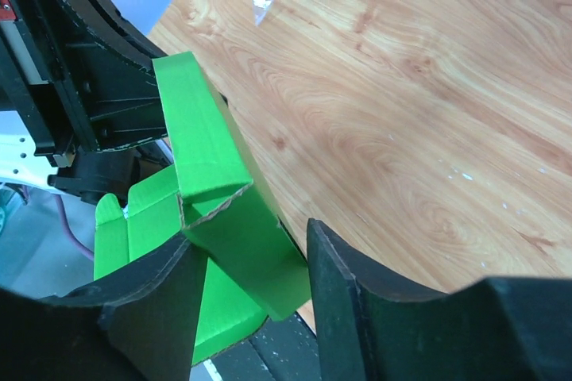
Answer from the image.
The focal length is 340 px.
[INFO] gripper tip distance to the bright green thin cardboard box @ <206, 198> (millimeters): 46
